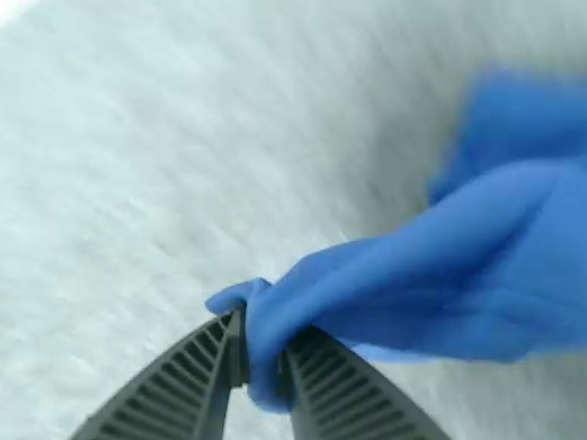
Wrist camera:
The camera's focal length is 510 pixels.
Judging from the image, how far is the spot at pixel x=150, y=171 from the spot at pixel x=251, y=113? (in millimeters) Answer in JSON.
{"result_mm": 80}
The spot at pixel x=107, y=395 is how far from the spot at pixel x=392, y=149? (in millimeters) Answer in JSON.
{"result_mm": 242}
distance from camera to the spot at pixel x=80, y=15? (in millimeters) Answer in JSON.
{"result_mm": 375}
